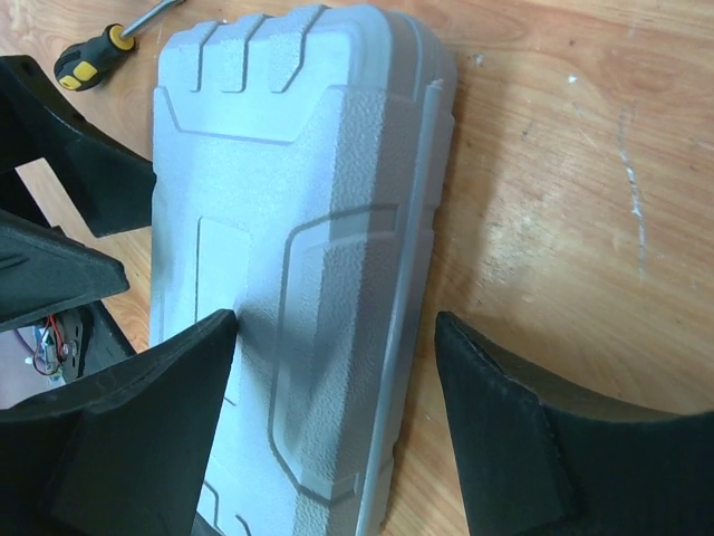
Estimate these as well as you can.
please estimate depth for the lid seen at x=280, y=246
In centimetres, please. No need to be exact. 13 centimetres
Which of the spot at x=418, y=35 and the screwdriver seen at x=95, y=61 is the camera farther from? the screwdriver seen at x=95, y=61
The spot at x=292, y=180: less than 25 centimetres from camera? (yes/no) yes
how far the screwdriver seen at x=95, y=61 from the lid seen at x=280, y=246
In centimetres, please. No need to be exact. 25 centimetres
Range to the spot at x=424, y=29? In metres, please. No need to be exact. 0.12 metres
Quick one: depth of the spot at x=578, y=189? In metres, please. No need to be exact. 0.12 metres
